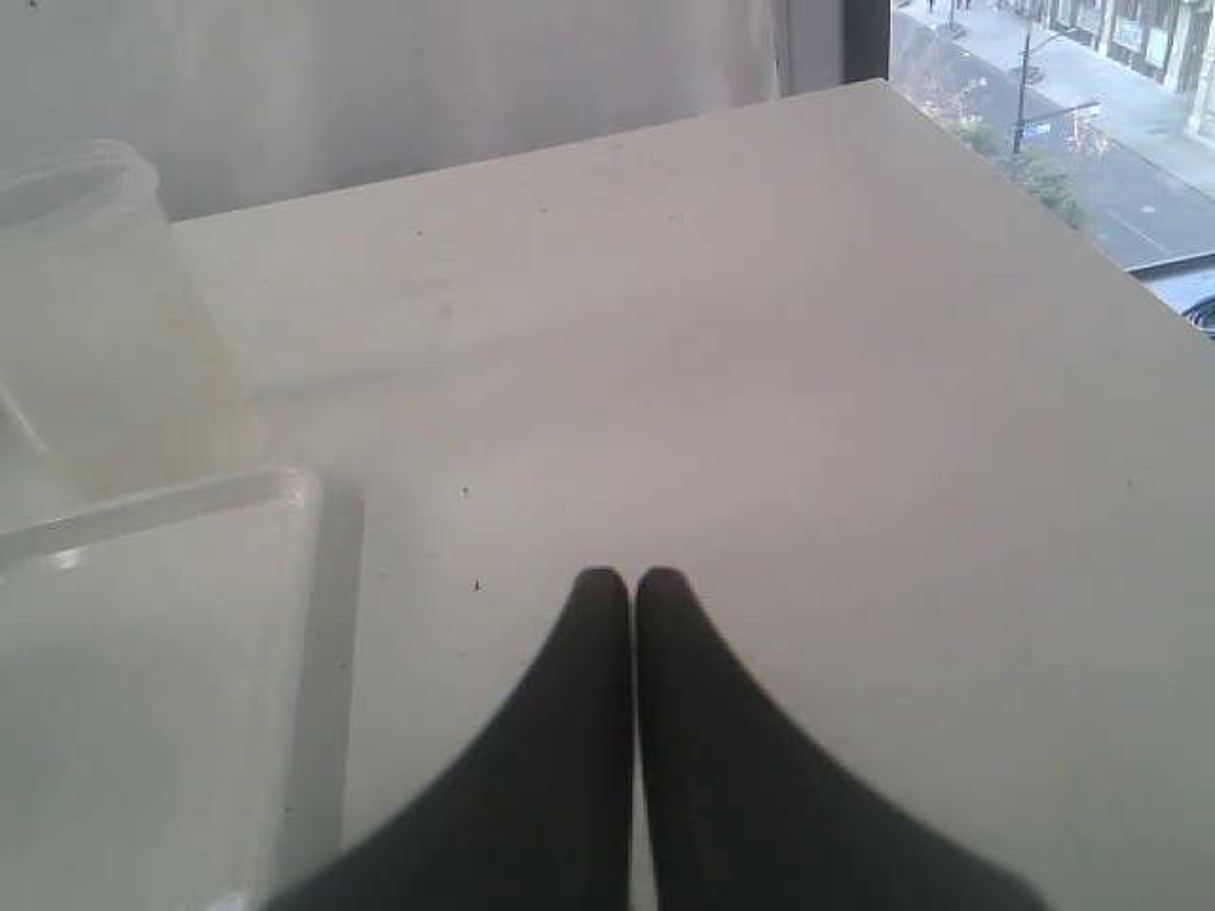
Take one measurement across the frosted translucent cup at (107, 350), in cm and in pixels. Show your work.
Physical span ≈ 15.6 cm
Endpoints: (50, 160), (149, 487)
Apparent span = √((149 − 50)² + (487 − 160)²) = 342 px
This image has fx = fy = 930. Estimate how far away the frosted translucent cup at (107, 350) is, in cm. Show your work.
Distance from the camera = focal length × physical span ÷ apparent span = 930 × 15.6 ÷ 342 = 42.4 cm
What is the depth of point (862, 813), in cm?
6.6
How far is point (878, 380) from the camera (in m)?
0.448
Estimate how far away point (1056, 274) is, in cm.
50.6
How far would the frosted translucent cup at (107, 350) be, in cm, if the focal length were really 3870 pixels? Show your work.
Distance from the camera = focal length × physical span ÷ apparent span = 3870 × 15.6 ÷ 342 = 176.5 cm
